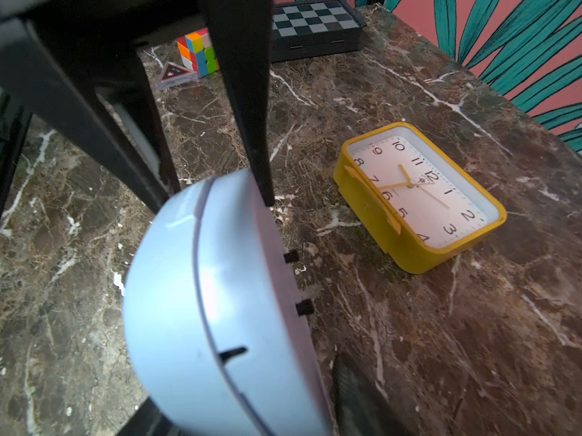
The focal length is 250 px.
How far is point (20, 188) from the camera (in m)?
0.311
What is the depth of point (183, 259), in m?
0.065
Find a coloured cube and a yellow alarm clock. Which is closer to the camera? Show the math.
Coloured cube: pixel (196, 49), depth ≈ 39.2 cm
Yellow alarm clock: pixel (426, 212), depth ≈ 24.1 cm
Depths: 24.1 < 39.2
Closer to the camera: yellow alarm clock
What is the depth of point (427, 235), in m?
0.228
